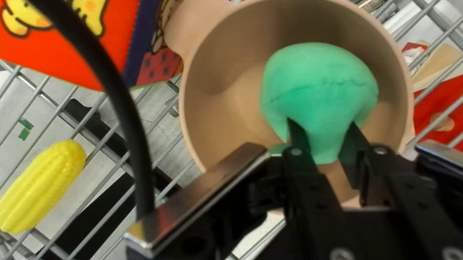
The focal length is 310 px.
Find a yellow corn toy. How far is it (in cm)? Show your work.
Pixel: (38, 188)
Edge pixels: (23, 172), (57, 202)
Size in pixels = √((57 - 23)² + (202 - 172)²) = 45 px
Actual size ≈ 3.0 cm
Distance from the camera = focal length · actual size / size in pixels = 310 · 3.0 / 45 = 20.7 cm
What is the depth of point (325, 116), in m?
0.146
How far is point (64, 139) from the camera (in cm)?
22.7
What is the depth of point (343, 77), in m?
0.146
